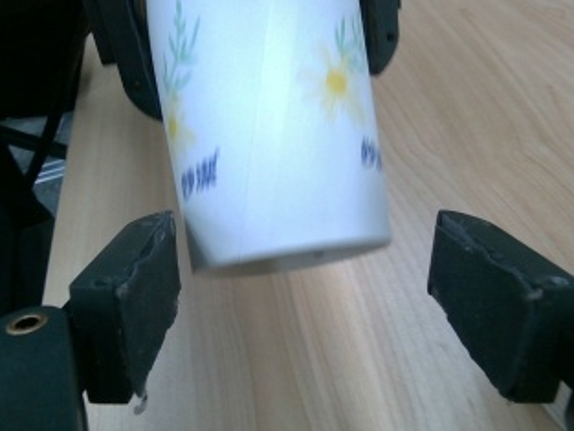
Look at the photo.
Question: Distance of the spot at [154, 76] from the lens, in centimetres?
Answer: It's 11.7 centimetres away.

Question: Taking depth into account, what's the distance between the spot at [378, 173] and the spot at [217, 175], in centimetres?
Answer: About 4.0 centimetres.

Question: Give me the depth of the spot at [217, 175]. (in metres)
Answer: 0.090 metres.

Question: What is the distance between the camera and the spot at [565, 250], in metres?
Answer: Roughly 0.206 metres.

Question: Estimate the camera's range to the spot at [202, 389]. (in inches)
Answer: I'd estimate 7.5 inches.

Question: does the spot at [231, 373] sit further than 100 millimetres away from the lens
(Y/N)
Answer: Y

